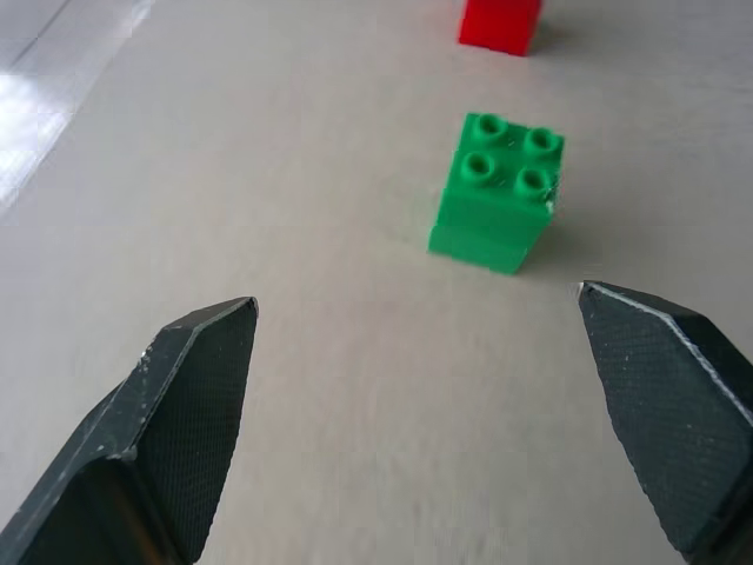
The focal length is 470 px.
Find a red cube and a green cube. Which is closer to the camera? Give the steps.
Red cube: pixel (500, 24), depth: about 19.4 cm
Green cube: pixel (497, 194), depth: about 13.2 cm
Compare the depths: 13.2 < 19.4
Answer: green cube
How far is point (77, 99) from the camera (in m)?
0.196
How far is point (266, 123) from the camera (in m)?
0.187
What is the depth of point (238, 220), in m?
0.167
